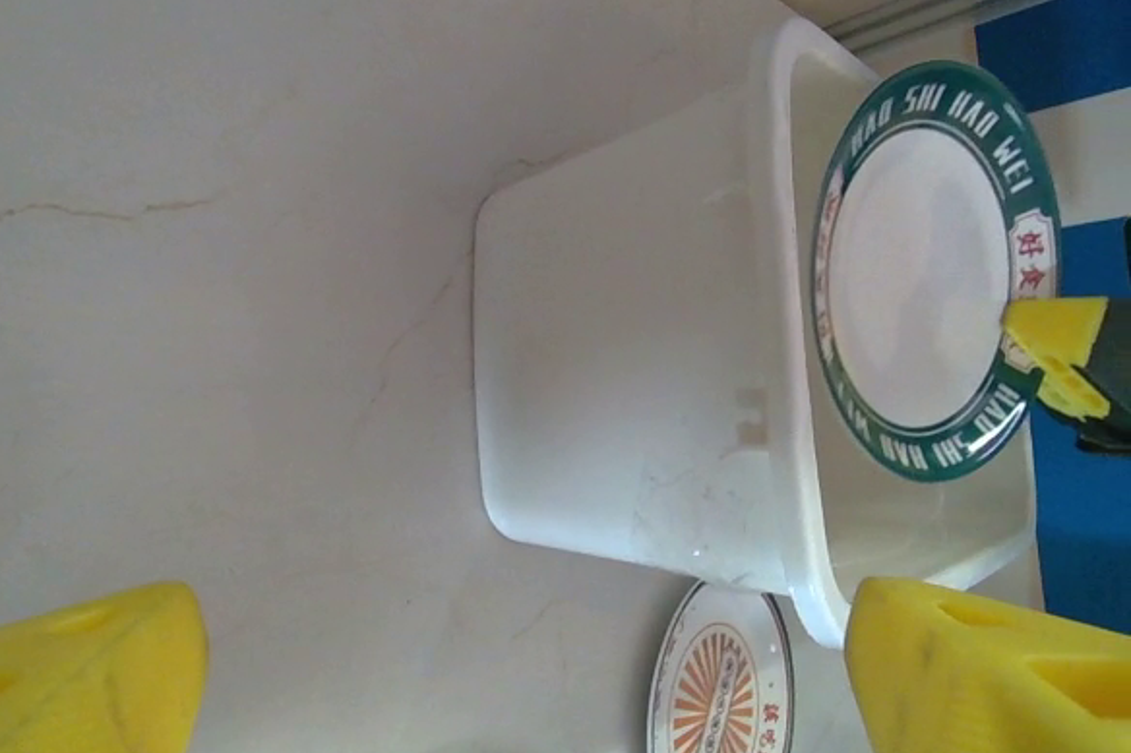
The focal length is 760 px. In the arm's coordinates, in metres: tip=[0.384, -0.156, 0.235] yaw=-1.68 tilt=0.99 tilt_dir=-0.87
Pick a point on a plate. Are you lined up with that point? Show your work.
Plate: pixel (934, 231)
Going straight down, the gripper lands at: (34, 547)
Error right in the picture ≈ 0.300 m
Error up in the picture ≈ 0.129 m
Picture right, in the arm's axes = (cos(yaw), sin(yaw)) = (cos(-1.68), sin(-1.68)) = (-0.109, -0.994)
Picture up, in the arm's axes = (-sin(yaw), cos(yaw)) = (0.994, -0.109)
Move = error right * picture right + error up * picture up = 0.300 * (-0.109, -0.994) + 0.129 * (0.994, -0.109) = (0.096, -0.312) m
New position = tip + move = (0.384, -0.156) + (0.096, -0.312) = (0.480, -0.468) m
Distance to move = sqrt(0.096^2 + (-0.312)^2) = 0.326 m
Lined up (within 0.02 m)? 0.326 >= 0.02, so no
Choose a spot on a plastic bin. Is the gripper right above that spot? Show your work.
Plastic bin: pixel (659, 428)
Going straight down, the gripper lands at: (34, 547)
Error right in the picture ≈ 0.177 m
Error up in the picture ≈ 0.039 m
Picture right, in the arm's axes = (cos(yaw), sin(yaw)) = (cos(-1.68), sin(-1.68)) = (-0.109, -0.994)
Picture up, in the arm's axes = (-sin(yaw), cos(yaw)) = (0.994, -0.109)
Move = error right * picture right + error up * picture up = 0.177 * (-0.109, -0.994) + 0.039 * (0.994, -0.109) = (0.019, -0.180) m
New position = tip + move = (0.384, -0.156) + (0.019, -0.180) = (0.403, -0.336) m
Distance to move = sqrt(0.019^2 + (-0.180)^2) = 0.181 m
Lined up (within 0.02 m)? 0.181 >= 0.02, so no
